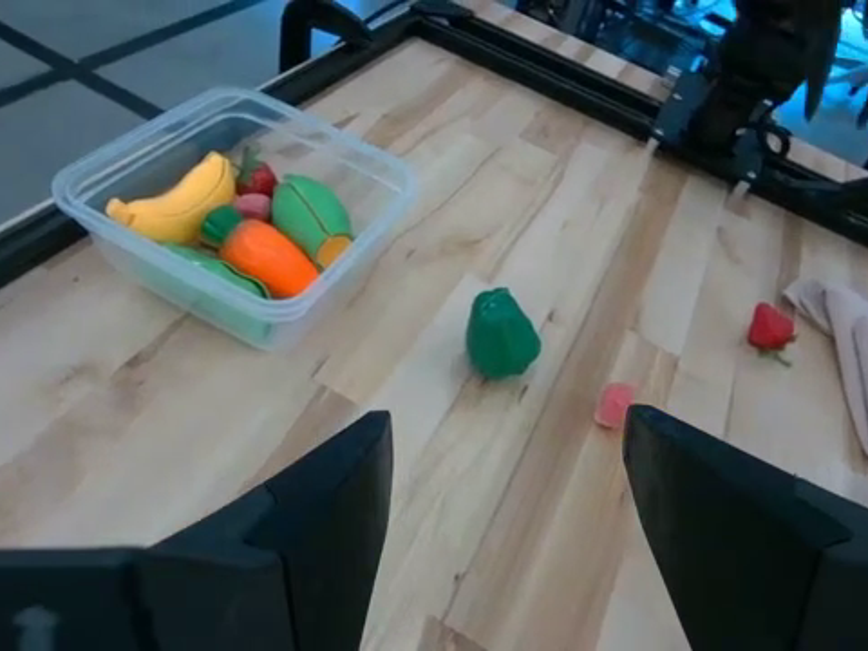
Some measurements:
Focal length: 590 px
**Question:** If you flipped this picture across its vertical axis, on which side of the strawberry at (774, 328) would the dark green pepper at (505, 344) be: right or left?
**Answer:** right

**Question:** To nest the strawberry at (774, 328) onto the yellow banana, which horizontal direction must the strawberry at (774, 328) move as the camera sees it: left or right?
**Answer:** left

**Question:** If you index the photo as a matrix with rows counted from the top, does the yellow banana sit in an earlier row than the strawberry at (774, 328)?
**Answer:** yes

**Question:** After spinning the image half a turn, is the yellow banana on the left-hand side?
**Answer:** no

